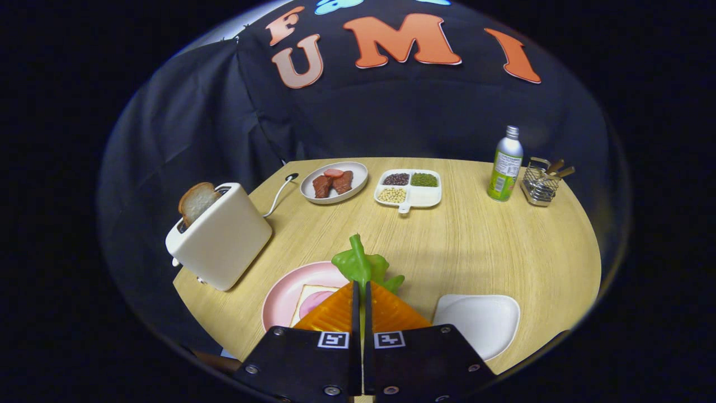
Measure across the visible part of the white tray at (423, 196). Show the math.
Real span: about 17.0 cm
Edge pixels: (375, 191), (441, 191)
Apparent span = 441 - 375 = 66 px
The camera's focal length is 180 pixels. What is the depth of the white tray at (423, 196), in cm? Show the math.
Depth = focal length * real span / apparent span = 180 * 17.0 / 66 = 46.4 cm
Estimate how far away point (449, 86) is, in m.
0.442
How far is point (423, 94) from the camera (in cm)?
50.9
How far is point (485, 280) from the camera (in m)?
0.235
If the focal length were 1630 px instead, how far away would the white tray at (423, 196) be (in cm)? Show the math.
Depth = focal length * real span / apparent span = 1630 * 17.0 / 66 = 419.8 cm
